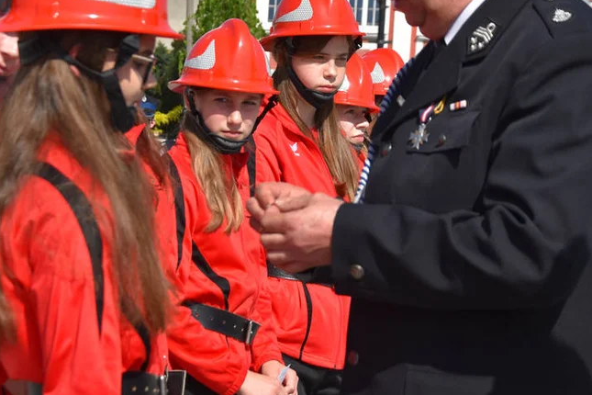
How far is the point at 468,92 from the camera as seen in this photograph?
238 cm

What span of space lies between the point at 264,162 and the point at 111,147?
2.40 metres

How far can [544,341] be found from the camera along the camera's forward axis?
234cm

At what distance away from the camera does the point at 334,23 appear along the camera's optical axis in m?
5.34

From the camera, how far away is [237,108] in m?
4.63

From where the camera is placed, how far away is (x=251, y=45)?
4845 mm

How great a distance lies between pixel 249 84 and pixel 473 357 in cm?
256

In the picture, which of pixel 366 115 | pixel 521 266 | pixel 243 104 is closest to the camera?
pixel 521 266

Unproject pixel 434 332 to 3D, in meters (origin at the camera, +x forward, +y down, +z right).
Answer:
(2.37, 0.29, 0.30)

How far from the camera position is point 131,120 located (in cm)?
255

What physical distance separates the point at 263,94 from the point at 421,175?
240 centimetres

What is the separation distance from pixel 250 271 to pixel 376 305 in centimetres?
183

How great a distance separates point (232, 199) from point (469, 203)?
2102 millimetres

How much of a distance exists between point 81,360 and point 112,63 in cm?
74

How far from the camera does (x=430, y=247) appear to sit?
7.36 ft

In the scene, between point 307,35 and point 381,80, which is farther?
point 381,80

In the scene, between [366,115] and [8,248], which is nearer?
[8,248]

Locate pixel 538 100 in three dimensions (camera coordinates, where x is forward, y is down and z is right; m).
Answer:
(2.24, -0.20, 0.50)

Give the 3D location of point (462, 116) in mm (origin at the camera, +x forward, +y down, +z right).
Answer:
(2342, -177, 362)

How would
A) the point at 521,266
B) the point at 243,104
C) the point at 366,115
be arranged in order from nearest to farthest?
the point at 521,266, the point at 243,104, the point at 366,115

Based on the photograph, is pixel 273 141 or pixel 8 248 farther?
pixel 273 141

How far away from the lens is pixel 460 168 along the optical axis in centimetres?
232

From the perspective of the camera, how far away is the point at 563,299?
7.67 ft
